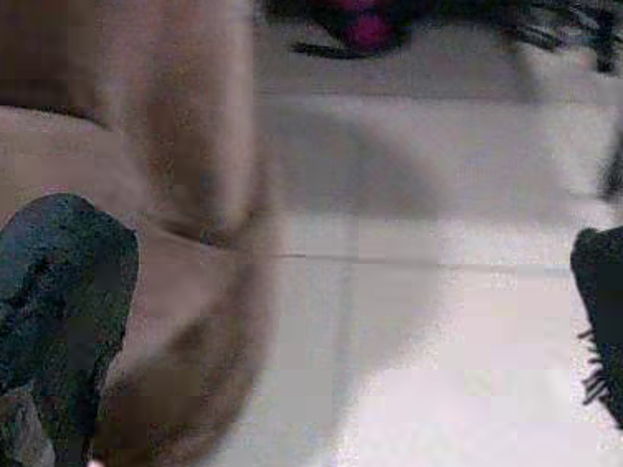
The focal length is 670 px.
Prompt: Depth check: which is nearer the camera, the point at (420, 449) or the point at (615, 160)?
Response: the point at (420, 449)

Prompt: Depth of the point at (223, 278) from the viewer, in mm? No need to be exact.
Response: approximately 720 millimeters

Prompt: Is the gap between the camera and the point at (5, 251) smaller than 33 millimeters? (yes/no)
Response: no

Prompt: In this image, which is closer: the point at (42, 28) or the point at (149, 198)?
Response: the point at (149, 198)

